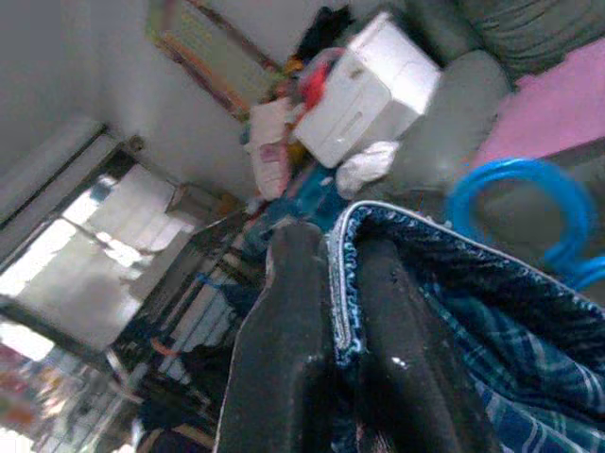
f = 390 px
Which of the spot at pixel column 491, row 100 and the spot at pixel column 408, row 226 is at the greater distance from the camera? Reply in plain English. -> Of the spot at pixel column 491, row 100 and the spot at pixel column 408, row 226, the camera is farther from the spot at pixel column 491, row 100.
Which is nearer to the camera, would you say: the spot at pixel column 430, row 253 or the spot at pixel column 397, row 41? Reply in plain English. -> From the camera's viewpoint, the closer of the spot at pixel column 430, row 253 and the spot at pixel column 397, row 41 is the spot at pixel column 430, row 253.
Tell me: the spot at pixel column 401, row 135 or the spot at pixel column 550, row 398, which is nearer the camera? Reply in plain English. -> When the spot at pixel column 401, row 135 and the spot at pixel column 550, row 398 are compared by distance to the camera, the closer is the spot at pixel column 550, row 398.
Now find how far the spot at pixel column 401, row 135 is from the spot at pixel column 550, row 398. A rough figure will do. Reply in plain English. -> The Euclidean distance from the spot at pixel column 550, row 398 to the spot at pixel column 401, row 135 measures 105 cm.
